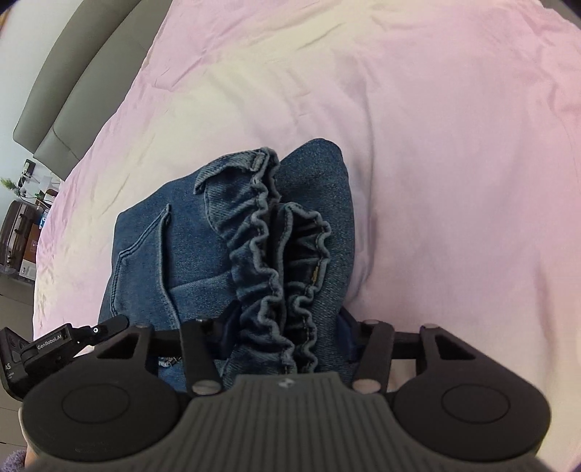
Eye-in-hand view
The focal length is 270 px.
What is the depth value of the pink sheet at [436, 145]? Round it.
Answer:
~6 in
What is the depth value of pixel [336, 195]? Round it.
Answer:
~6 in
What is the depth value of pixel [479, 198]? Round it.
Answer:
~5 in
What is the depth value of pixel [289, 92]? Round it.
Answer:
~10 in
What is the depth value of pixel [445, 226]? Round it.
Answer:
~5 in
What is the depth value of pixel [489, 105]? Round it.
Answer:
~5 in
what is distance of pixel [215, 95] to the camera
Round it.
Answer:
~13 in
